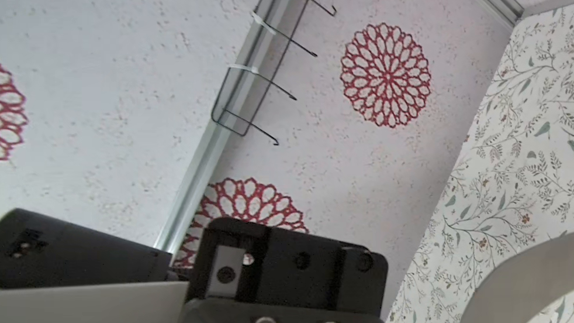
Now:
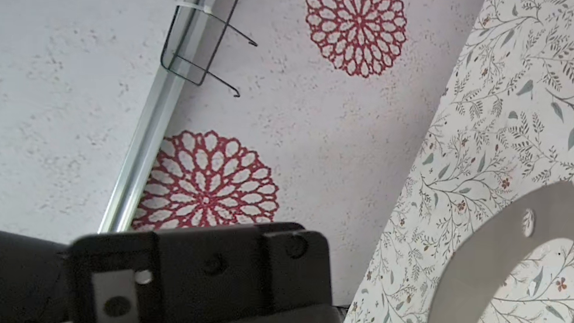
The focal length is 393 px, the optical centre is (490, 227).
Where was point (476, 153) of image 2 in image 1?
[497, 192]
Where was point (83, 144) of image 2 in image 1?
[137, 190]
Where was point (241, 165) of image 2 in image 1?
[276, 209]
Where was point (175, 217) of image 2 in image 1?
hidden
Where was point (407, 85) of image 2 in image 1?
[431, 133]
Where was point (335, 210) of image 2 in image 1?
hidden
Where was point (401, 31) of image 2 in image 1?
[425, 86]
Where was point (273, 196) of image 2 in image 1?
hidden
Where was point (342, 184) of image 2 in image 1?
[368, 227]
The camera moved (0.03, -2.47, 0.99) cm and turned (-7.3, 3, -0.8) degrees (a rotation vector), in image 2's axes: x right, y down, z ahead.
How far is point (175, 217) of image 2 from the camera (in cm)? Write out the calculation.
Match in image 1: hidden, so can't triangulate
Depth by eye ≈ 62.0 cm
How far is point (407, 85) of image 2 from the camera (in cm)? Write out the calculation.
Match in image 1: (431, 133)
Lens distortion: small, but non-square pixels can throw off triangulation
Depth by eye ≈ 74.8 cm
